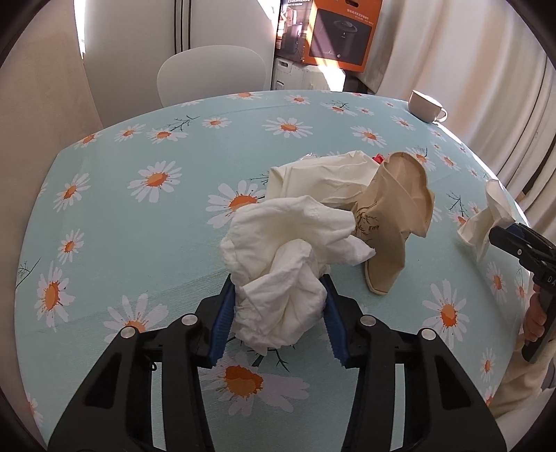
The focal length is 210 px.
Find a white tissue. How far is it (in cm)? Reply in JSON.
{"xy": [278, 245], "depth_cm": 10.2}
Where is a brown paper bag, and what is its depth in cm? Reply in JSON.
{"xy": [394, 208], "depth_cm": 9.0}
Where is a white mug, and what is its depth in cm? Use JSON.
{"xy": [421, 105], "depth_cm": 41.1}
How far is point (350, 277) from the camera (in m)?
0.149
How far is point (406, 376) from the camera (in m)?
0.057
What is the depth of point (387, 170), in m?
0.100
